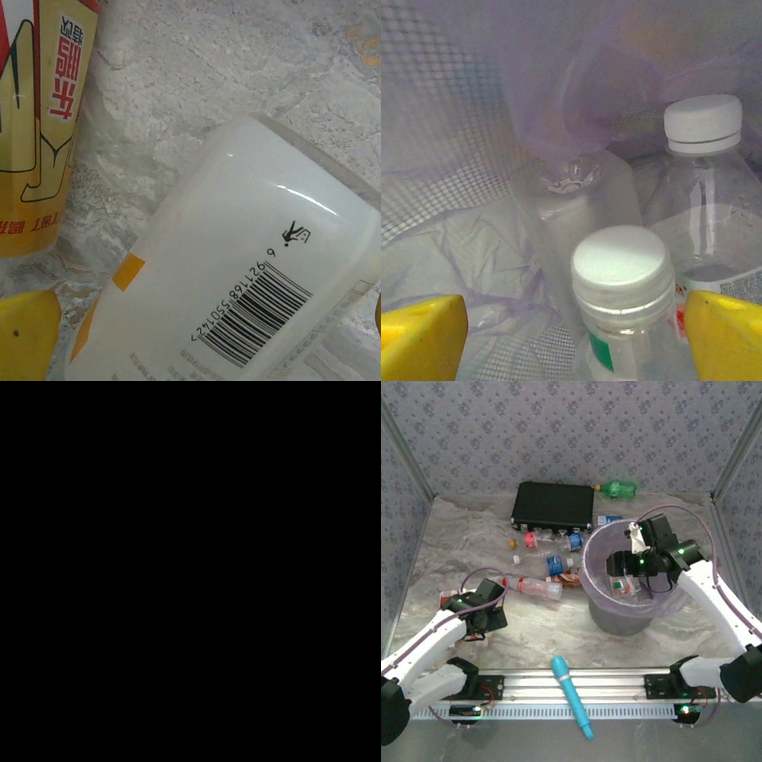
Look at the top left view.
Operator: Would the barcode at 258,315 make it through a 2.9 cm-wide passage? Reply YES or NO.
Robot: YES
